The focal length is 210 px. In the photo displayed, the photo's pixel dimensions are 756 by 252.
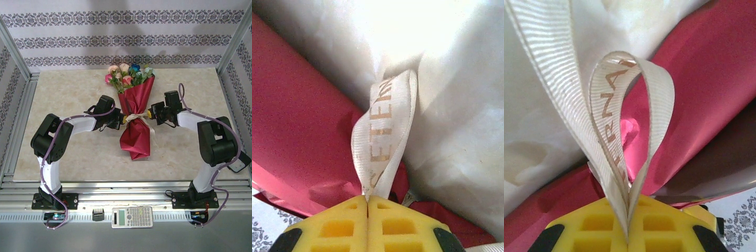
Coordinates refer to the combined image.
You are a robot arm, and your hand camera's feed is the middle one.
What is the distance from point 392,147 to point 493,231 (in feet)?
0.310

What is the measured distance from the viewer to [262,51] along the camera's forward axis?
0.374ft

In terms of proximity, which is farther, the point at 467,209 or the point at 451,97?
the point at 467,209

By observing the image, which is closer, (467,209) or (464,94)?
(464,94)

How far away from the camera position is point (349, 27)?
0.397ft

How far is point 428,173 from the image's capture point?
14.9cm

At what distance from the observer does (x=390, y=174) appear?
0.107m

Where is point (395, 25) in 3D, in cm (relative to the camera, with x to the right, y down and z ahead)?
(0.8, -4.9, 10.0)

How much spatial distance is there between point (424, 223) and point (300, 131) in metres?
0.077

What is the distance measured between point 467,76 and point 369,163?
6.0 centimetres

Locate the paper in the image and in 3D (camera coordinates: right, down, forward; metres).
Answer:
[264, 105], at (-0.059, -0.011, 0.104)

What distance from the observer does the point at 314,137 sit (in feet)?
0.371

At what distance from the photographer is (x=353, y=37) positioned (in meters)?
0.123

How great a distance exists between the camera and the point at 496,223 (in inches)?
5.16

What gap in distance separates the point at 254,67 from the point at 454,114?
108mm

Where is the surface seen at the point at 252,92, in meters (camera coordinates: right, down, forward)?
(-0.065, -0.017, 0.102)

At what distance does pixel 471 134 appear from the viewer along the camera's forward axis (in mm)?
107

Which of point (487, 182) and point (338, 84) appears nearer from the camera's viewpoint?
point (487, 182)
